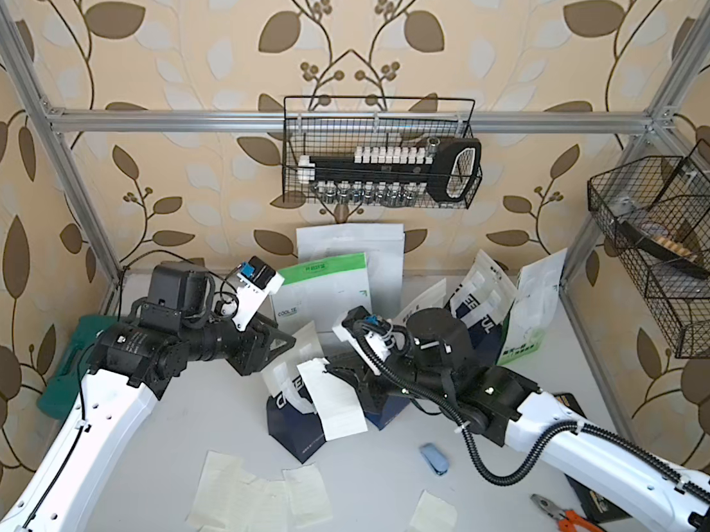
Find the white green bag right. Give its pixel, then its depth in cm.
(533, 310), 93.5 cm
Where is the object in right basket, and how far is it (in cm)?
(657, 240), 76.0 cm
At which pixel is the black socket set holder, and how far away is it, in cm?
(446, 169), 85.0 cm
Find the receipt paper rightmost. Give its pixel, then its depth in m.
(430, 528), 0.842 m
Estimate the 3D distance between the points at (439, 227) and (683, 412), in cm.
61.8
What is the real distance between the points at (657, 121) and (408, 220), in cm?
50.7
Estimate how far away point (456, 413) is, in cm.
54.2
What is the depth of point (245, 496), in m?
0.866
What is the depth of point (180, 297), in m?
0.535
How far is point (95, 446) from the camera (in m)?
0.436
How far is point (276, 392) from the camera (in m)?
0.792
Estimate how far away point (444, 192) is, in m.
0.895
